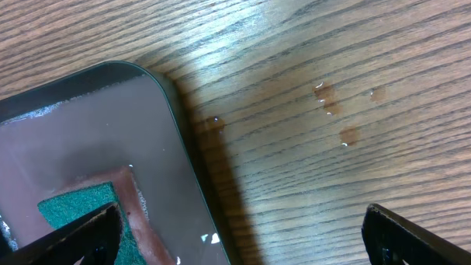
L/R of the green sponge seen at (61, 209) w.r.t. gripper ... Left
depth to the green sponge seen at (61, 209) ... 16.9 centimeters
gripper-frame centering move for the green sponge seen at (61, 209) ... Left: 12.2 centimeters, down: 5.2 centimeters
